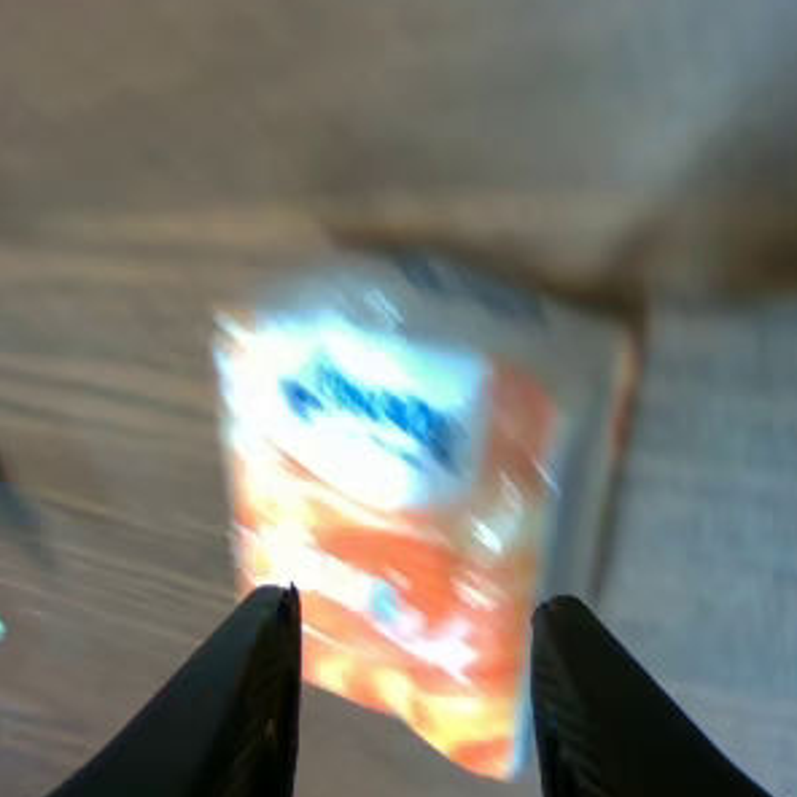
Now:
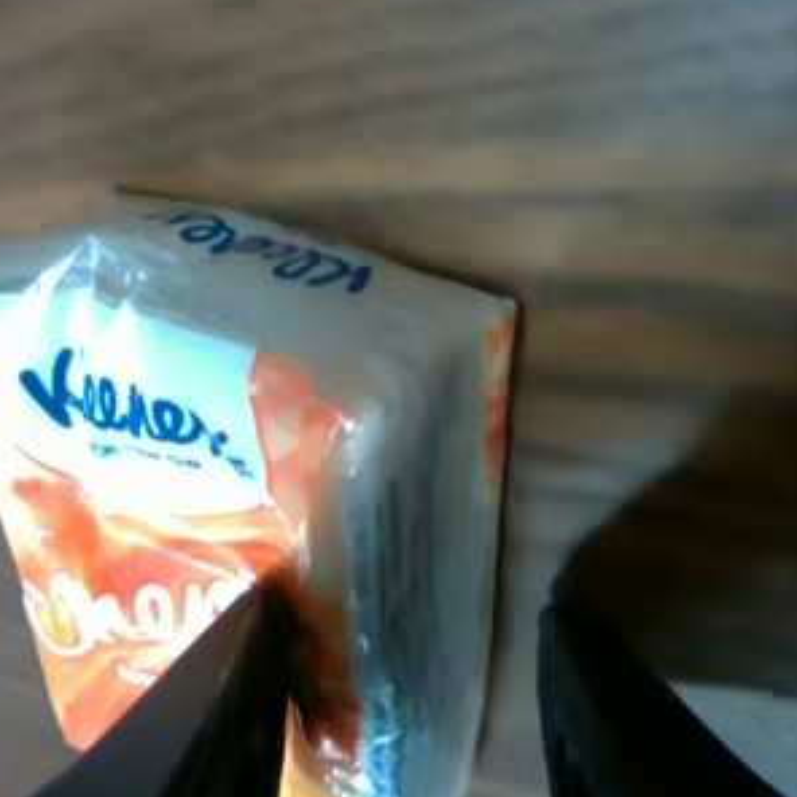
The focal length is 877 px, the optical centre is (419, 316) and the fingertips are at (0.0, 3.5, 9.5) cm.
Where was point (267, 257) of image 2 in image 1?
[479, 300]
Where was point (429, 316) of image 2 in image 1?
[580, 341]
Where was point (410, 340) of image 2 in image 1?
[583, 361]
